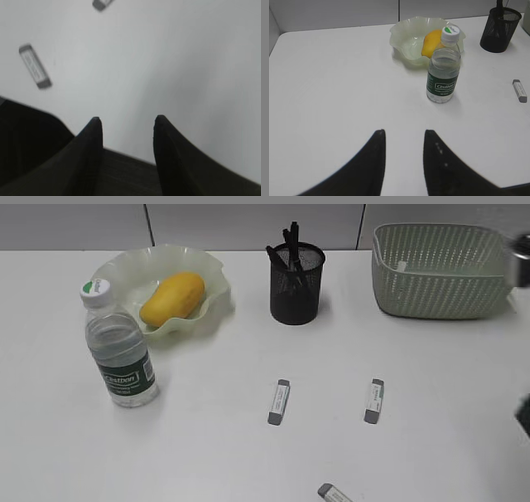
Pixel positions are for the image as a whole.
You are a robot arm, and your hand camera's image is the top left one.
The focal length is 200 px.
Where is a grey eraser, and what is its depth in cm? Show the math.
Pixel: (35, 66)
Edges: (23, 45), (46, 88)
Apparent span = sqrt((46 - 23)^2 + (88 - 45)^2) = 49 px
True span: about 5.9 cm
Depth = focal length * true span / apparent span = 200 * 5.9 / 49 = 24.1 cm
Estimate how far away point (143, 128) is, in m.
0.29
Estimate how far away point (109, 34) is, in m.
0.26
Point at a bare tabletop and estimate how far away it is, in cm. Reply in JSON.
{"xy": [171, 53], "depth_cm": 27.0}
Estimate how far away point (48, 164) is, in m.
0.07
